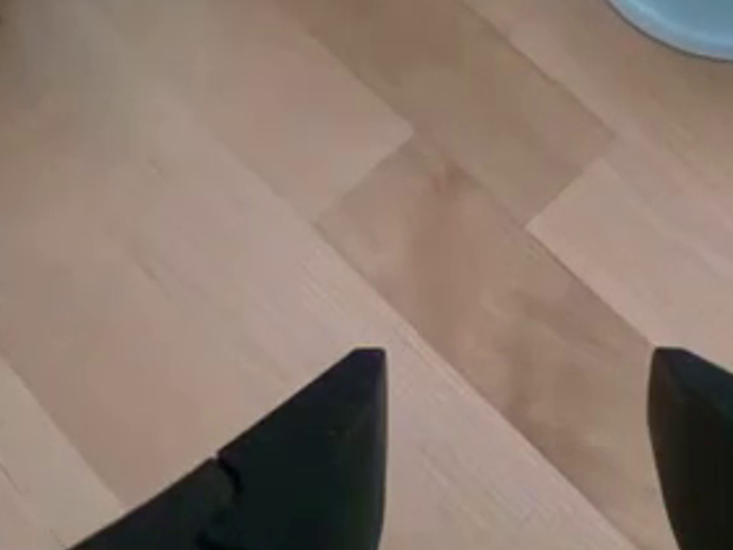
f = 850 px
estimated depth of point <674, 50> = 11.2 inches
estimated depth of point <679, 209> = 10.4 inches
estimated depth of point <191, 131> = 11.2 inches
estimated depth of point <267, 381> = 10.0 inches
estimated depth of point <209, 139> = 11.1 inches
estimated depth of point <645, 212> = 10.4 inches
